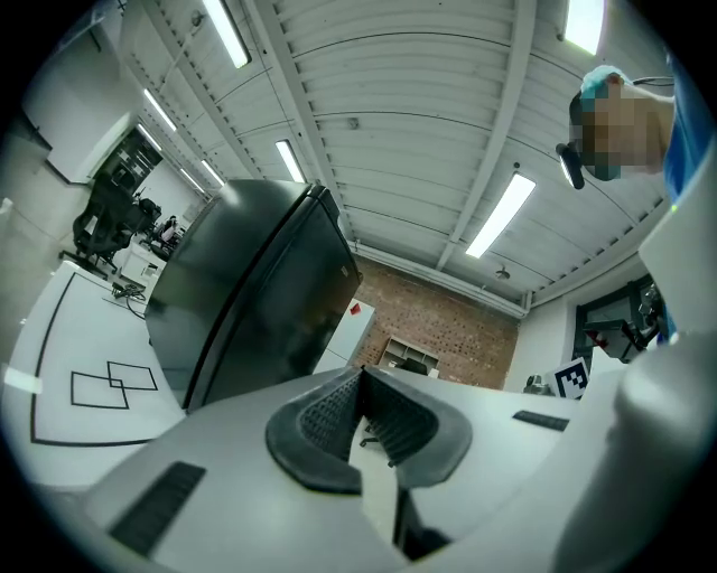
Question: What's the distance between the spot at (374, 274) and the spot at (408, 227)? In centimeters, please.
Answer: 111 cm.

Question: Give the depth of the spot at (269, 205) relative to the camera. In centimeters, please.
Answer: 28 cm.

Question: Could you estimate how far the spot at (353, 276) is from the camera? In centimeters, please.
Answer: 55 cm.

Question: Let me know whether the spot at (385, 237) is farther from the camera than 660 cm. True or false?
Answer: False.

